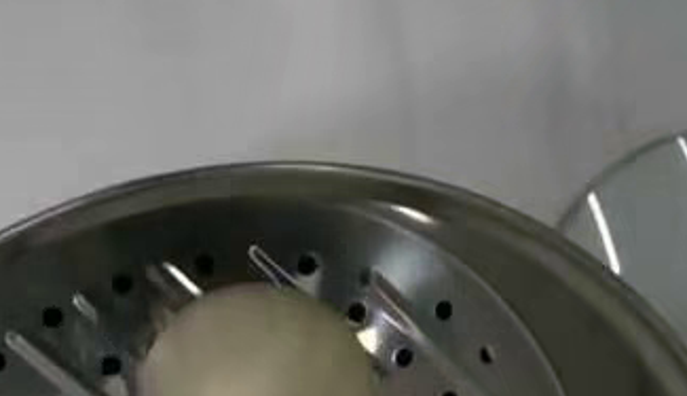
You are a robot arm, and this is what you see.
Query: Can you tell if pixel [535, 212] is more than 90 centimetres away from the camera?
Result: No.
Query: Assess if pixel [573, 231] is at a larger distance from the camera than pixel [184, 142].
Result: Yes.
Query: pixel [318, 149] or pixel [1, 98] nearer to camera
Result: Pixel [1, 98].
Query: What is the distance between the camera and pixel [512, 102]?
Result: 43.8 centimetres.
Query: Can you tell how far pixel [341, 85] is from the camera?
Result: 40.2 centimetres.
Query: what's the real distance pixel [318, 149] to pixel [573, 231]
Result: 17.1 centimetres.
